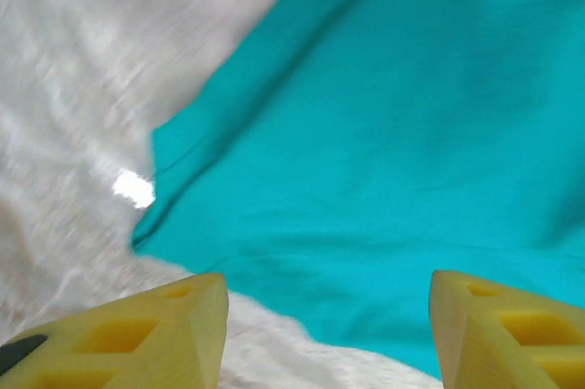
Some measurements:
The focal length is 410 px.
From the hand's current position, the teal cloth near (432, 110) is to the right.
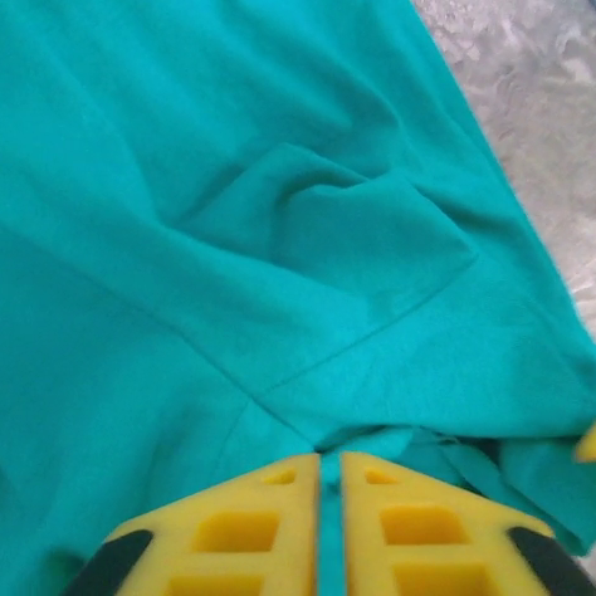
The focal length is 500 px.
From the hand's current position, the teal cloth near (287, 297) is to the left.
